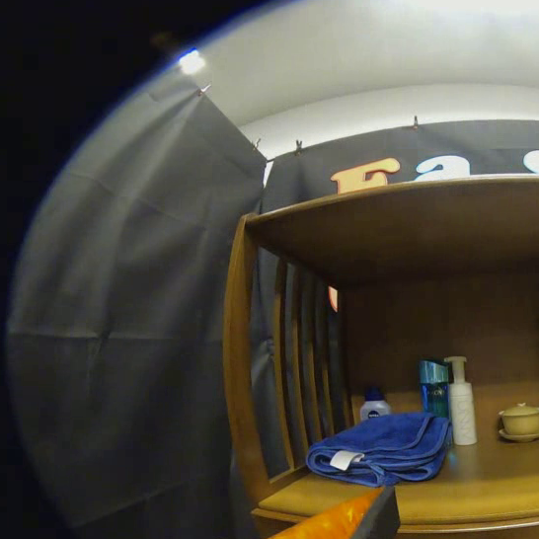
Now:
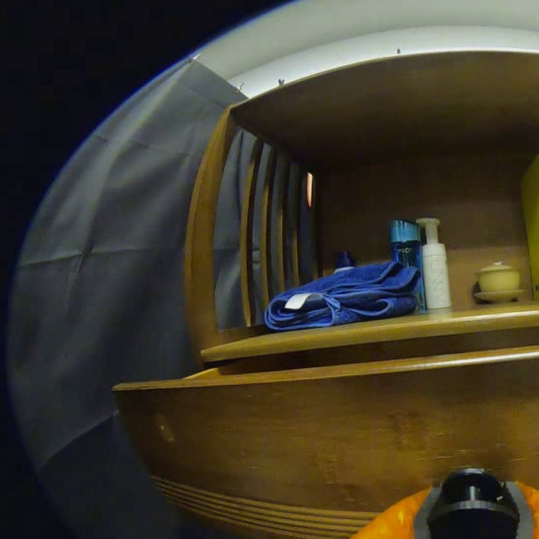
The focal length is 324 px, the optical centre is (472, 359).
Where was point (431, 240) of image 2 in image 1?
[458, 379]
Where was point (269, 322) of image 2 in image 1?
[311, 467]
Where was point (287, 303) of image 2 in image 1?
[332, 460]
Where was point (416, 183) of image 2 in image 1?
[441, 309]
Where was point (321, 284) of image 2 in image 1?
[362, 441]
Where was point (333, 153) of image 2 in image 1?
[357, 271]
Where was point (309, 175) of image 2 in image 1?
[332, 289]
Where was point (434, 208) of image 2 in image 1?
[459, 339]
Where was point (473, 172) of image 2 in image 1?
[497, 298]
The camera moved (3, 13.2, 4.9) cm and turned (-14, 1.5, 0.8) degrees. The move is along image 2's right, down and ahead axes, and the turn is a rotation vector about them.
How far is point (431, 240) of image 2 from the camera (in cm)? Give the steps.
In image 1: (458, 379)
Lens distortion: too large to triangulate
Depth ≈ 52.6 cm
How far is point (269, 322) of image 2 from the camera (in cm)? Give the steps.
In image 1: (311, 467)
Lens distortion: too large to triangulate
Depth ≈ 35.5 cm
